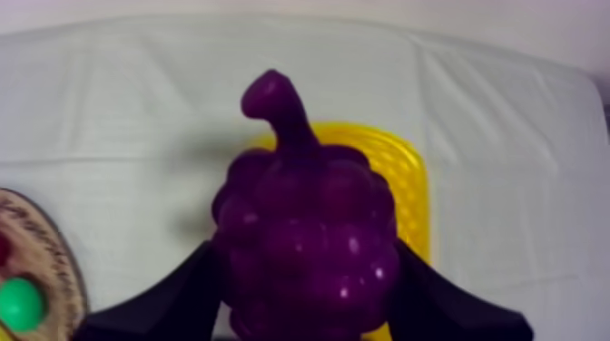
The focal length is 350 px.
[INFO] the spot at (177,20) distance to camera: 40 centimeters
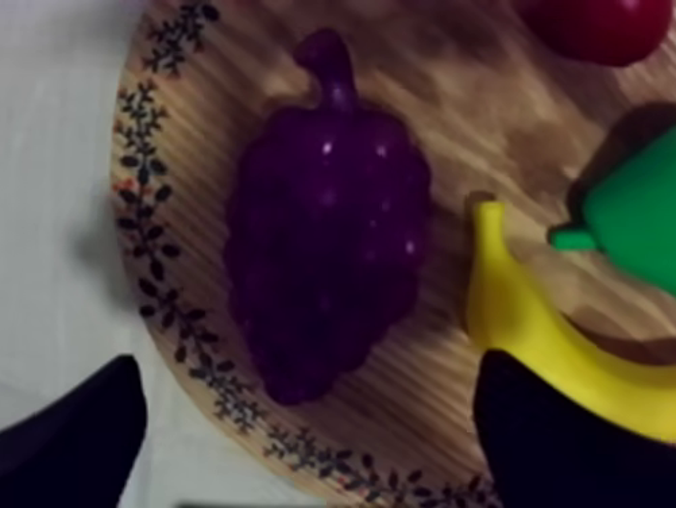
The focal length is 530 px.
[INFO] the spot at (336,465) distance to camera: 21 centimeters
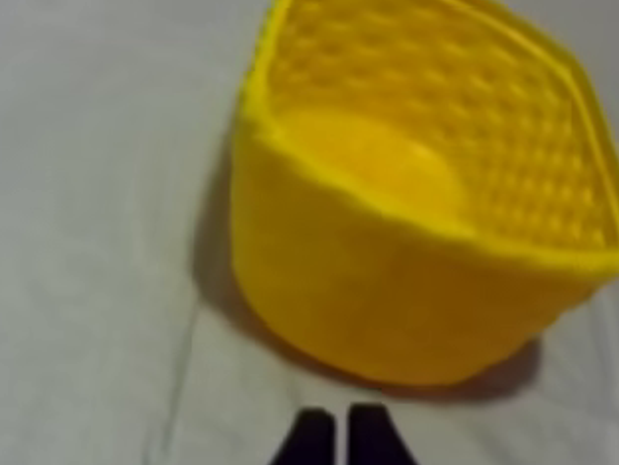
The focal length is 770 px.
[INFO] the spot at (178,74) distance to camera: 47 centimeters
